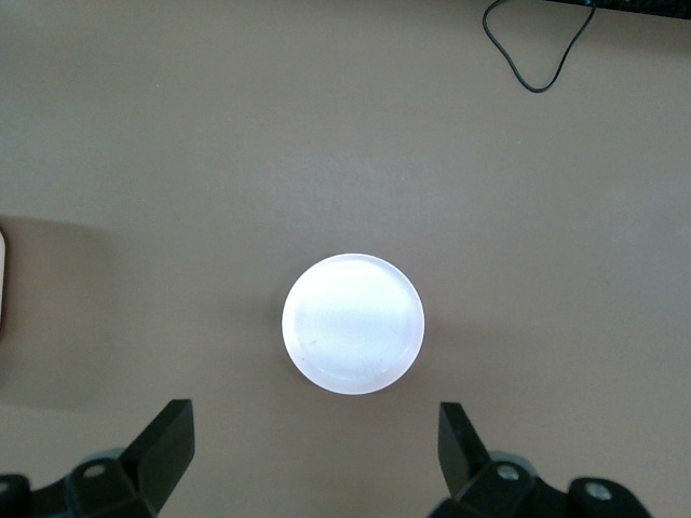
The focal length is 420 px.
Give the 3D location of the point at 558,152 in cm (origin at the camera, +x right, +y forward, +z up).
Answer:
(27.6, 54.5, 14.2)

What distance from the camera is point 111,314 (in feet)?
1.863

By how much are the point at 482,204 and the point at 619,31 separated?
28.4 cm

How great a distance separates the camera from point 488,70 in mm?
543

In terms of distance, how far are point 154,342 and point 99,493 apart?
516 millimetres

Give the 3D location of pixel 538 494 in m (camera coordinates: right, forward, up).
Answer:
(0.046, 0.100, -0.057)

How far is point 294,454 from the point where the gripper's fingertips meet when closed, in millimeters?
459

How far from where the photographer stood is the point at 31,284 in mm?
569

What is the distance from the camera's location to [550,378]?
557mm

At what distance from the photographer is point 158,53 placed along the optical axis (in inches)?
21.72

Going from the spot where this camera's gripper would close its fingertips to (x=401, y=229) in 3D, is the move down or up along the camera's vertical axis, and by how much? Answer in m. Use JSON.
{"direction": "up", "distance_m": 0.101}

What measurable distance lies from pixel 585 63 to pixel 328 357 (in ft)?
1.681

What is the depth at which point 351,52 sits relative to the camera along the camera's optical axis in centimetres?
54.6

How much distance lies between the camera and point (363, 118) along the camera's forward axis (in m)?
0.549

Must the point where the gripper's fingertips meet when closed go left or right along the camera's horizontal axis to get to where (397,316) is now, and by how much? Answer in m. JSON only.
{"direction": "right", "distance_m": 0.076}

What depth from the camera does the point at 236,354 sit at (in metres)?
0.566

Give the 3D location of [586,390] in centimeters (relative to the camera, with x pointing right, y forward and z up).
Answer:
(32.1, 55.7, -17.4)

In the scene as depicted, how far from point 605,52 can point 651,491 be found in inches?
23.20

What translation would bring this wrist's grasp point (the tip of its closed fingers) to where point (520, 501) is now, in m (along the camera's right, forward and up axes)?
(0.050, -0.069, 0.004)

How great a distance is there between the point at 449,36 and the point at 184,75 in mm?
354

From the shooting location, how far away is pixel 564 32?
21.22 inches

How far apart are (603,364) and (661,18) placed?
0.456 metres
